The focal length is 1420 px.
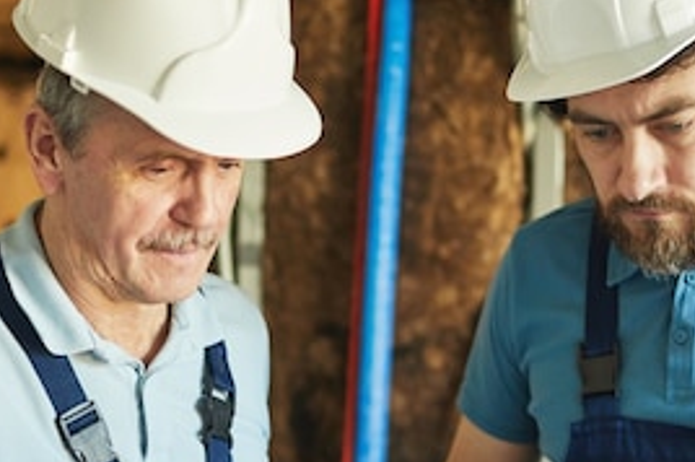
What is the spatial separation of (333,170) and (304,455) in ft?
2.36

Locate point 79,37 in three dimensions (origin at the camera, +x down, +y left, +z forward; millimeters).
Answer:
(-216, 301, 1599)

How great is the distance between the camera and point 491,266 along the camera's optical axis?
133 inches

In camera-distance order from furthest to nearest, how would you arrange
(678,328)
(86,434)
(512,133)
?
(512,133)
(678,328)
(86,434)

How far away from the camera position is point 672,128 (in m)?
1.87

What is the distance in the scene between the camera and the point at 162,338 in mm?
1767

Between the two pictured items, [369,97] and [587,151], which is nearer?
[587,151]

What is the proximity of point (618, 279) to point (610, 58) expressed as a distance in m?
0.31

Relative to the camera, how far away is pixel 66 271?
1.69 meters

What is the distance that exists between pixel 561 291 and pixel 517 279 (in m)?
0.09

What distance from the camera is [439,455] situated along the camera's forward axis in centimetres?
341

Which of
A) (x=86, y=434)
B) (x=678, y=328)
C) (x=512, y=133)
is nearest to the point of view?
(x=86, y=434)

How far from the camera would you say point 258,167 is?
362 centimetres

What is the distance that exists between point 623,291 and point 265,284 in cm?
177

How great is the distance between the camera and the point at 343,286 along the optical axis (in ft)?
11.6

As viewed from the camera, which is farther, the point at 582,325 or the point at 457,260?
the point at 457,260

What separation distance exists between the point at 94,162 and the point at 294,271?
1973 mm

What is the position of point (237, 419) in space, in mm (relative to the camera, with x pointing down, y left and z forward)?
(247, 145, 1851)

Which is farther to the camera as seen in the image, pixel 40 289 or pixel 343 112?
pixel 343 112

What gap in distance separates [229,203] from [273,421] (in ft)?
6.50

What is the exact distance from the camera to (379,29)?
3.41 meters

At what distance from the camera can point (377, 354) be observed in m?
3.39

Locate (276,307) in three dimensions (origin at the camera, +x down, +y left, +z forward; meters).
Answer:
(0.20, 0.18, 3.61)
